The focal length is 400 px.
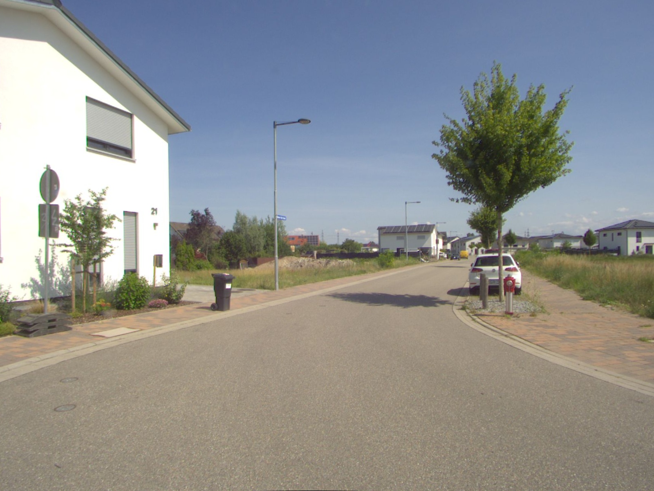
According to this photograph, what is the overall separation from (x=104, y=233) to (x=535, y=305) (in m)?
11.9

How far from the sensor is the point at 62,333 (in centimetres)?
721

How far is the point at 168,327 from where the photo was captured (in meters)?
8.18

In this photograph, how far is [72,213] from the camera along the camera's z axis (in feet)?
31.5

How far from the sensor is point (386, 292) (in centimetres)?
1610

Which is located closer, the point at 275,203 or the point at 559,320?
the point at 559,320

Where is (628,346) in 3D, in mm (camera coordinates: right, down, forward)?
(5060, 1637, 6949)

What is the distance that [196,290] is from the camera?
1510 centimetres

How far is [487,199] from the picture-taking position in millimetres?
11447

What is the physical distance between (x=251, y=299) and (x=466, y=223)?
31.7m

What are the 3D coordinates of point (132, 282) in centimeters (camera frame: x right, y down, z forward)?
(-502, 91, 1011)

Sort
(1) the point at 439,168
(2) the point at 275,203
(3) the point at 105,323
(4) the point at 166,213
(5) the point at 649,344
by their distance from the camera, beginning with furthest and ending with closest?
1. (2) the point at 275,203
2. (4) the point at 166,213
3. (1) the point at 439,168
4. (3) the point at 105,323
5. (5) the point at 649,344

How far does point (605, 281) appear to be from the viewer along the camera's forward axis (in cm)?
1473

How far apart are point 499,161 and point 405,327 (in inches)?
226

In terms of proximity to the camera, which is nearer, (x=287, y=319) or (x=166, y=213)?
(x=287, y=319)

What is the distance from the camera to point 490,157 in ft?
39.5

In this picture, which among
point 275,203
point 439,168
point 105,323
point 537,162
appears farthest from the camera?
point 275,203

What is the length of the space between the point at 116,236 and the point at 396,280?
49.5ft

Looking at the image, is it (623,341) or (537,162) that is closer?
(623,341)

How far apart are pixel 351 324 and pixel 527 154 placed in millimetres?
6356

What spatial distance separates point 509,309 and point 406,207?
3397 cm

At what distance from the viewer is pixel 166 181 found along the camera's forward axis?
45.9ft

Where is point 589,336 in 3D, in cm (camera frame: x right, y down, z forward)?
(494, 165, 774)
